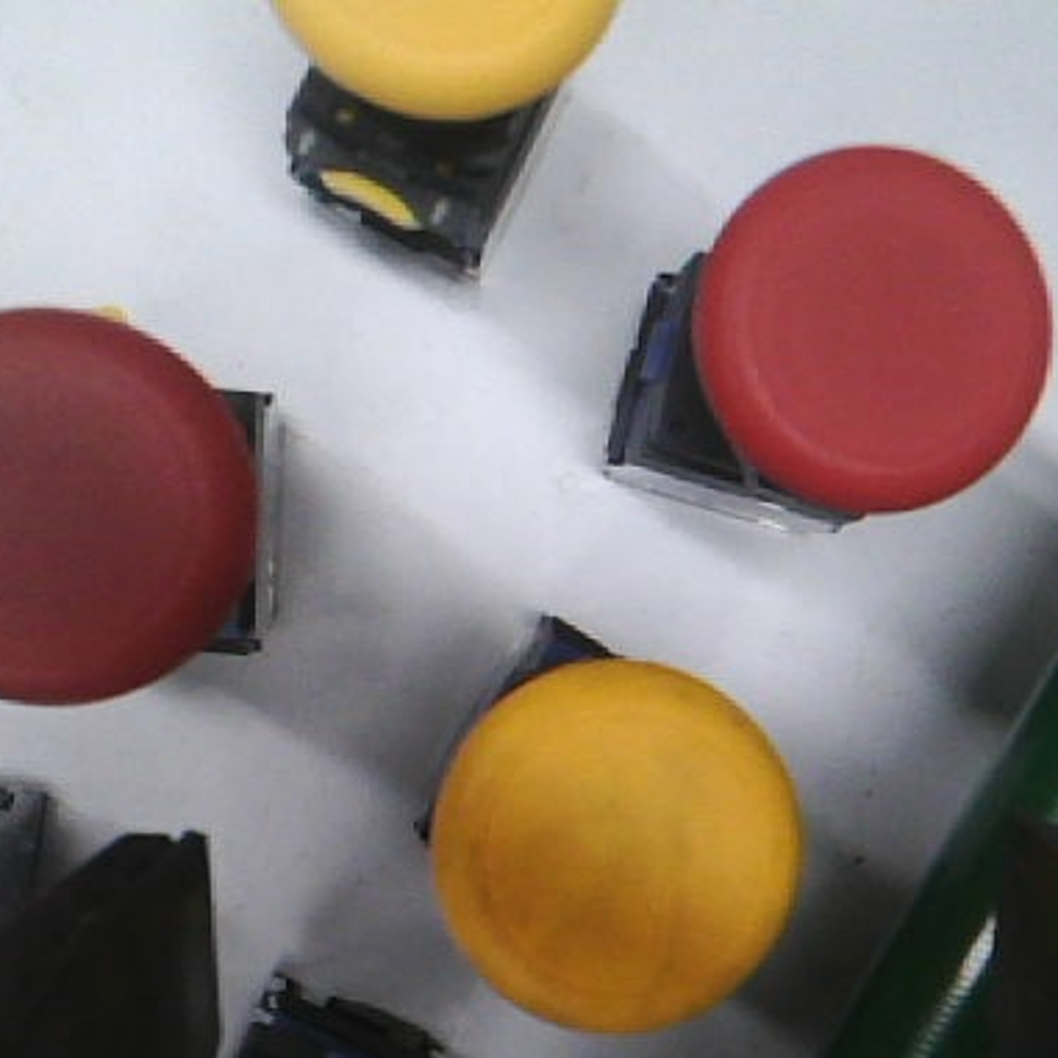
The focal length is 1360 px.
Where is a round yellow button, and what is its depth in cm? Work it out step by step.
Position in the image: (617, 812)
Edge pixels: (617, 662), (617, 1031)
Apparent span = 1031 − 662 = 369 px
Physical span ≈ 3.7 cm
Depth = focal length × physical span ÷ apparent span = 1360 × 3.7 ÷ 369 = 13.6 cm
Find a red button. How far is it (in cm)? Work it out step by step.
Position in the image: (43, 479)
Edge pixels: (47, 309), (47, 701)
Apparent span = 701 − 309 = 392 px
Physical span ≈ 3.7 cm
Depth = focal length × physical span ÷ apparent span = 1360 × 3.7 ÷ 392 = 12.8 cm
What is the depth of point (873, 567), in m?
0.22
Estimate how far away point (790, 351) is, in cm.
14.1
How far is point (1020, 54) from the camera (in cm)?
22.2
